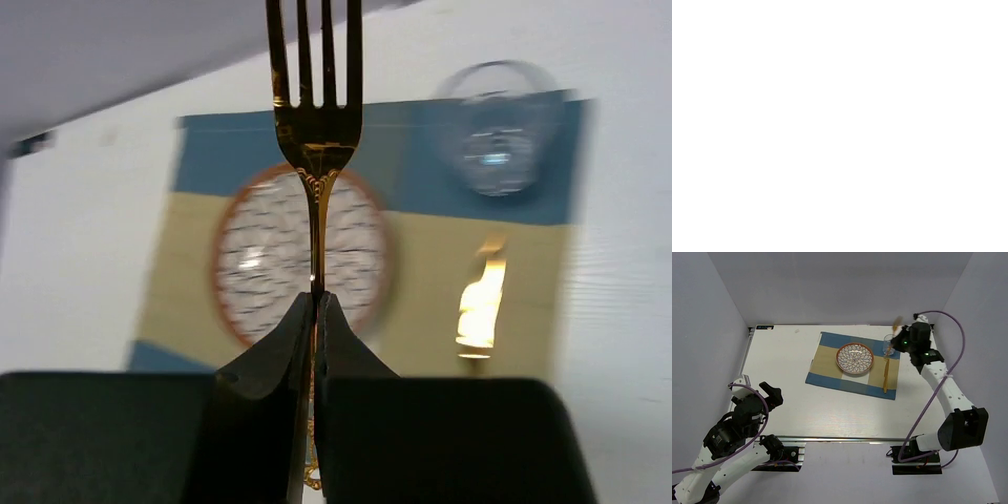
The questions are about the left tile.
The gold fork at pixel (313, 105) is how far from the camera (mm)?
Approximately 124 mm.
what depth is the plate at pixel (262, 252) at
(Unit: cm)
Around 45.2 cm.
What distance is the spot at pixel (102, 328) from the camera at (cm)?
Maybe 55.6 cm.
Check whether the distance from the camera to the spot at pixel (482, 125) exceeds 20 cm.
Yes.
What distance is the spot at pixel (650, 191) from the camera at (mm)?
Roughly 314 mm from the viewpoint.
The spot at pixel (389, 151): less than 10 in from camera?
No.
